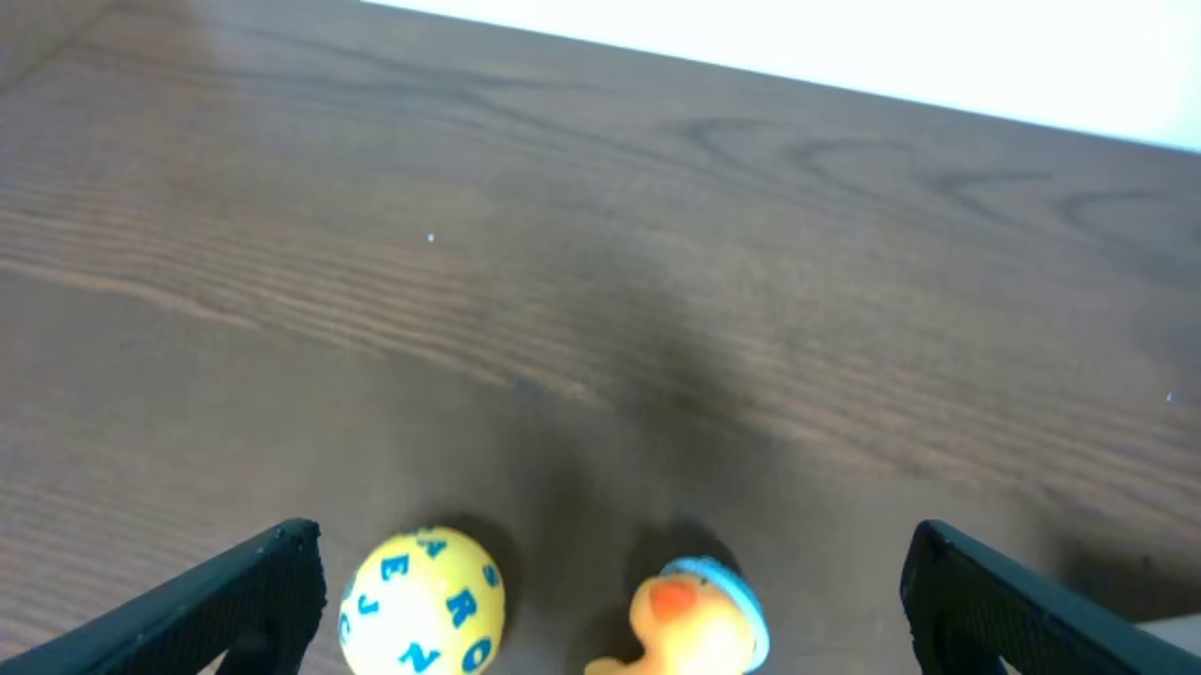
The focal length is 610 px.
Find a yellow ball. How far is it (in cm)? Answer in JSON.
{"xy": [423, 599], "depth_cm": 22.9}
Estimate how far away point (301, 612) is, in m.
0.092
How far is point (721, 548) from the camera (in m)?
0.309
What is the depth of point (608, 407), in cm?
34.8
